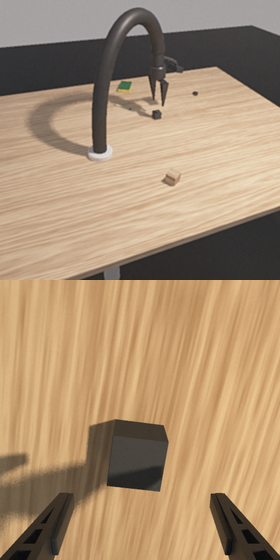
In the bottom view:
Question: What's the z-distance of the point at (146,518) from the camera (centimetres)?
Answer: 23.6

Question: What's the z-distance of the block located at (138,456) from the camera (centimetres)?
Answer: 18.6

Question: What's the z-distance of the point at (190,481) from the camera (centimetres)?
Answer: 22.8

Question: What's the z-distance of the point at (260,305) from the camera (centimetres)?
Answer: 19.3

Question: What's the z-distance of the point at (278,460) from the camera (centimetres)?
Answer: 22.5

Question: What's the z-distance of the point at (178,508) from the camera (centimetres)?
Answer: 23.4

